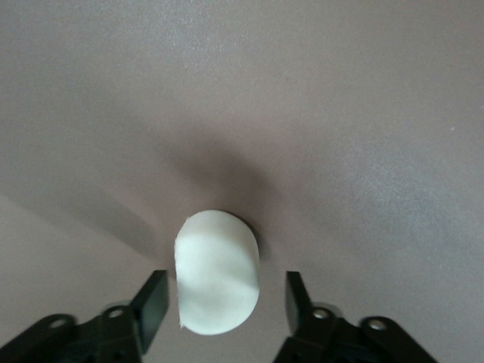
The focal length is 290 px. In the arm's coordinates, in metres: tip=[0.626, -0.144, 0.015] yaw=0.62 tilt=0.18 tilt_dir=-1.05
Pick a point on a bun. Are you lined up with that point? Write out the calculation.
Bun: at (218, 272)
Going straight down, the gripper lands at: (225, 295)
Gap right in the image ≈ -0.001 m
Gap up in the image ≈ 0.026 m
Image right, in the arm's axes = (cos(yaw), sin(yaw)) = (cos(0.62), sin(0.62)) = (0.814, 0.581)
Image up, in the arm's axes = (-sin(yaw), cos(yaw)) = (-0.581, 0.814)
Move = gap right × image right + gap up × image up = -0.001 × (0.814, 0.581) + 0.026 × (-0.581, 0.814) = (-0.016, 0.021) m
Goal = tip + move = (0.626, -0.144) + (-0.016, 0.021) = (0.610, -0.123) m
Length of the move = √((-0.016)² + 0.021²) = 0.026 m
Lined up (within 0.02 m)? 0.026 ≥ 0.02, so no
